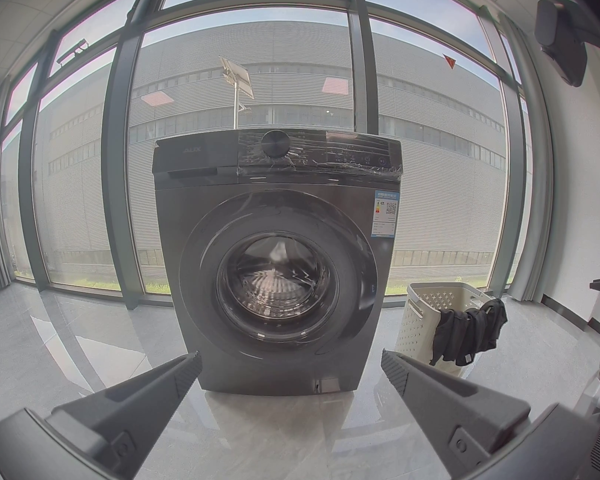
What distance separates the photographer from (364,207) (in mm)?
432

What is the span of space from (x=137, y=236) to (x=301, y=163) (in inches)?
49.23

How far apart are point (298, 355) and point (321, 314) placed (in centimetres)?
16.0

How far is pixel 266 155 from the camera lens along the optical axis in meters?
0.382

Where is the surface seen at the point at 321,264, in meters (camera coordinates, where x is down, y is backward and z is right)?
(0.060, -0.469, 0.054)

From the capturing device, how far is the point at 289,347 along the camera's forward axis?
508 millimetres

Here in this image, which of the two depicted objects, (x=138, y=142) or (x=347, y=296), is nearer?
(x=347, y=296)

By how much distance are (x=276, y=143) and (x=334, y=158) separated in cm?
12.3

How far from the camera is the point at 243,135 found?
0.378 meters

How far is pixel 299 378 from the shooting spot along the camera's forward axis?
538 mm

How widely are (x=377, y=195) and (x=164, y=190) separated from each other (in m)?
0.492

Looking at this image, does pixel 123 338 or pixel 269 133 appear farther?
pixel 123 338

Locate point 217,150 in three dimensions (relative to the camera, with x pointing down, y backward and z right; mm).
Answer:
(-195, -374, -173)

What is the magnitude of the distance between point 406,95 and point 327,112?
53.3 cm

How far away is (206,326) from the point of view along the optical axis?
1.540 feet

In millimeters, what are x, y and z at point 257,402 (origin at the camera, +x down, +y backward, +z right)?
(578, -536, -146)

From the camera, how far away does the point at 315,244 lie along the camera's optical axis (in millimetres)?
451

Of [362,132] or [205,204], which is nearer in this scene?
[205,204]

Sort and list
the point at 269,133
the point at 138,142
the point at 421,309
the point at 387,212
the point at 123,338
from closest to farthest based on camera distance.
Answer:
the point at 269,133, the point at 387,212, the point at 421,309, the point at 123,338, the point at 138,142

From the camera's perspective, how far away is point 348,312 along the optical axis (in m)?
0.496

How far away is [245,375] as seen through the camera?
521 mm

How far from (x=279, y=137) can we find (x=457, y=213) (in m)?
1.418

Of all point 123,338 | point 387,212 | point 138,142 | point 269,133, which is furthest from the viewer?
point 138,142
